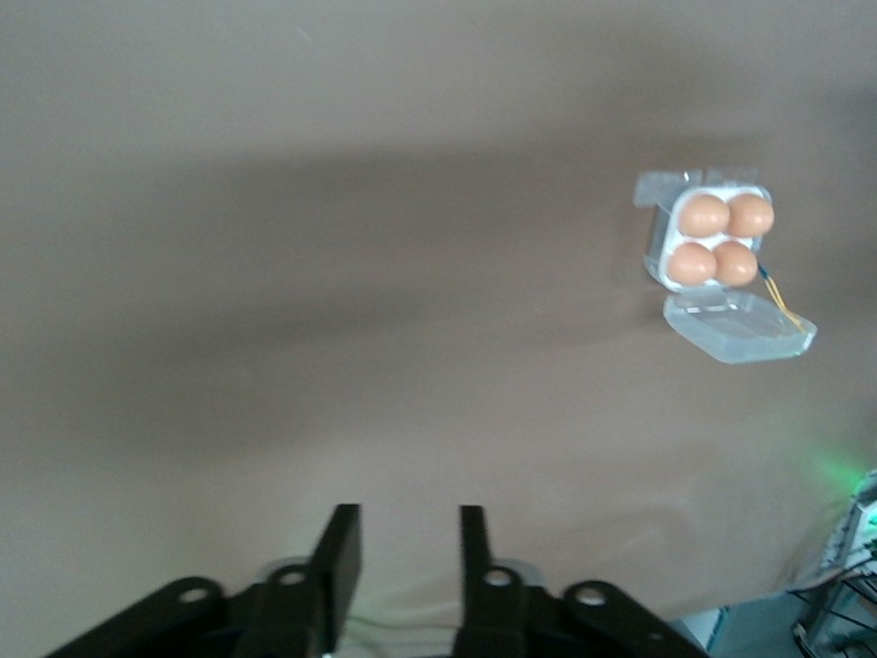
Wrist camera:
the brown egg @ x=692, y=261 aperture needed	43 mm
